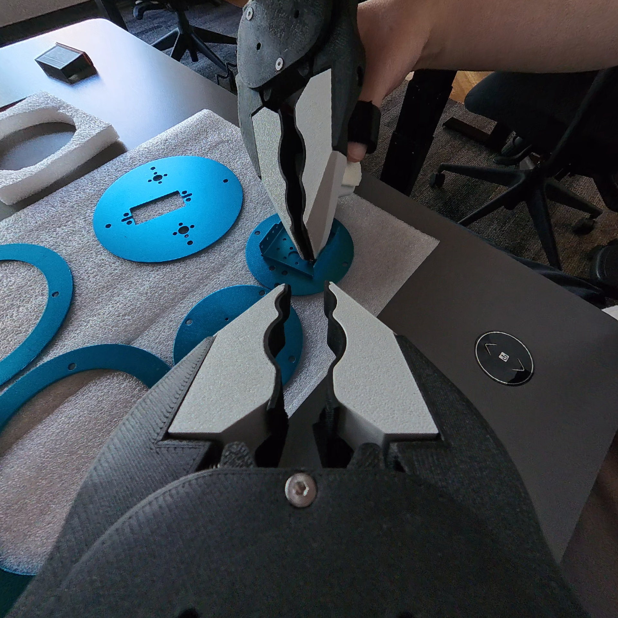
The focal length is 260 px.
Comparing the round control panel at (504, 358) with the black box at (65, 63), the object at greater depth is the black box.
The white foam mat at (133, 301) is at a depth of 17.7 centimeters.
Depth-wise, the bracket at (282, 247) exceeds the surface at (119, 362) by 3.5 centimeters.
Seen from the camera, the disc at (338, 267) lies at a depth of 18.6 centimeters.
The distance between the camera and the rectangular cutout at (167, 207) comes out to 21.6 centimeters.
Looking through the camera, the surface at (329, 289) is about 12.4 centimeters away.
